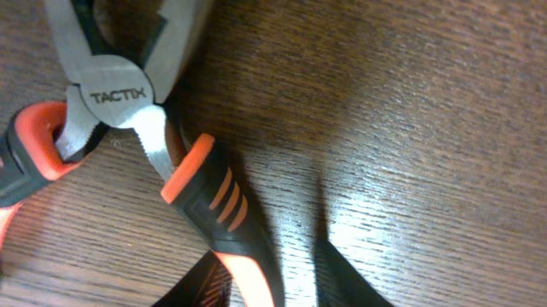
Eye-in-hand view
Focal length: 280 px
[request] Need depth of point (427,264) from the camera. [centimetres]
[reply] About 9.9 cm.
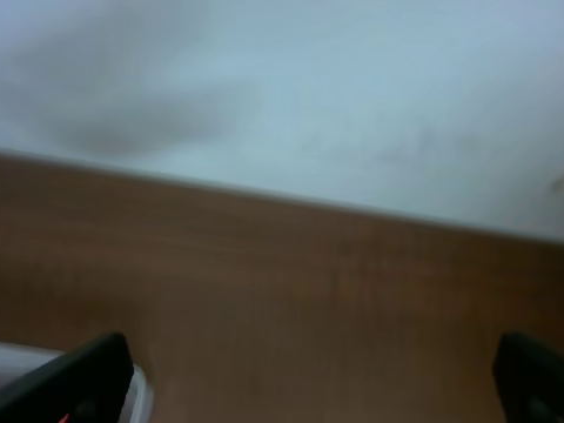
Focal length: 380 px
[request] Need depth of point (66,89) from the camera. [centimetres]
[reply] About 45.9 cm.
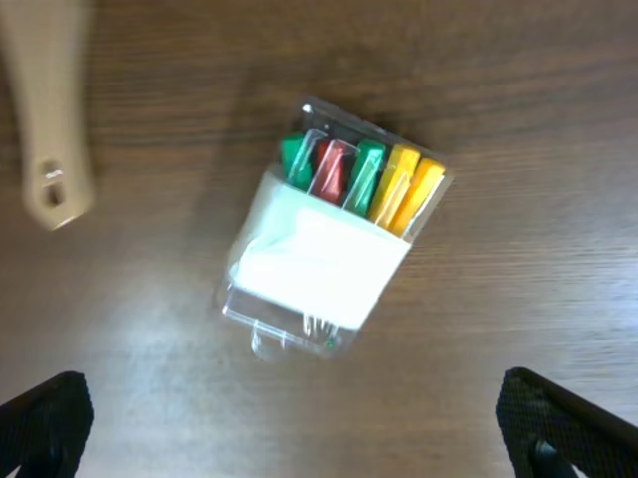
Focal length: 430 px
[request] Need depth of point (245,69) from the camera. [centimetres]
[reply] About 18.5 cm.
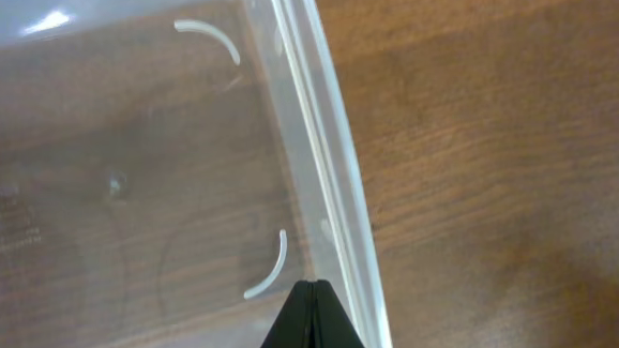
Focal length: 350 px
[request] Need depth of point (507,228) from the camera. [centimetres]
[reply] About 18.7 cm.
